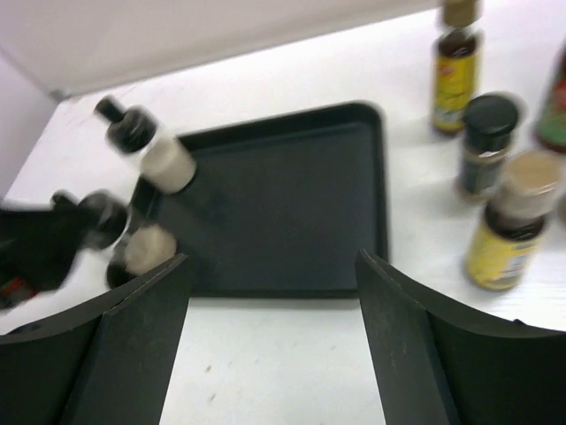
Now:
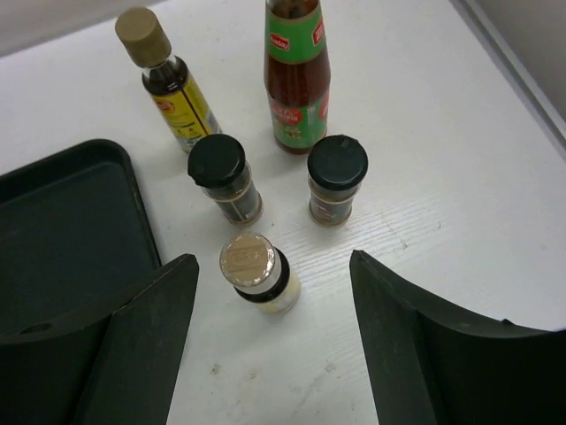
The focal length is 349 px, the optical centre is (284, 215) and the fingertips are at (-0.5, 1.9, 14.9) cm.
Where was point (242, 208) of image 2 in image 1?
[485, 179]
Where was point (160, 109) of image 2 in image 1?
[437, 75]
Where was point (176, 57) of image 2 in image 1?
[479, 28]
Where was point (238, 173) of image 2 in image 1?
[504, 132]
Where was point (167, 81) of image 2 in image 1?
[460, 45]
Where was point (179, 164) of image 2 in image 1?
[424, 136]
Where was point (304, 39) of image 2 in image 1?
out of view
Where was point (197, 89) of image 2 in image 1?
[480, 64]
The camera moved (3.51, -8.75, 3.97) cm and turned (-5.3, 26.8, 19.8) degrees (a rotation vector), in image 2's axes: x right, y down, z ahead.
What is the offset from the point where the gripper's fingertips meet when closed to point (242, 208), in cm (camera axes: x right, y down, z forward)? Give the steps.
In image 1: (485, 179)
Lens distortion: small
Without the rotation = (485, 179) rotated by (5.3, -26.8, -19.8) degrees = (282, 120)
Parallax in y = 120 - 208 = -88 px
Pixels from centre = 120 - 215 = -95 px
Depth = (focal length × move down - pixels from centre × move ahead) / parallax = (349 × (-8.75) - (-95) × 3.97) / (-88) = (-3053.75 - (-377.15)) / (-88) = -2676.6 / (-88) = 30.4 cm
Right of the camera = (x - centre x) × depth / focal length = (242 - 284) × 30.4 / 349 = -3.7 cm
Down from the camera = (y - centre y) × depth / focal length = (208 - 215) × 30.4 / 349 = -0.6 cm
Offset = (right, down, depth) - fingertips = (-3.7, -0.6, 30.4) - (-0.5, 1.9, 14.9) = (-3.2, -2.5, 15.5) cm
Between the fingers? no
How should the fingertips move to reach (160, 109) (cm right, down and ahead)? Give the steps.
In image 1: (437, 75)
Lens distortion: small
Without the rotation = (437, 75) rotated by (5.3, -26.8, -19.8) degrees = (210, 29)
Parallax in y = 29 - 109 = -80 px
Pixels from centre = 29 - 215 = -186 px
Depth = (focal length × move down - pixels from centre × move ahead) / parallax = (349 × (-8.75) - (-186) × 3.97) / (-80) = (-3053.75 - (-738.42)) / (-80) = -2315.33 / (-80) = 28.9 cm
Right of the camera ≈ -10.4 cm
Down from the camera ≈ -8.9 cm
Offset = (right, down, depth) - fingertips = (-10.4, -8.9, 28.9) - (-0.5, 1.9, 14.9) = (-9.9, -10.8, 14.0) cm
Between the fingers? no
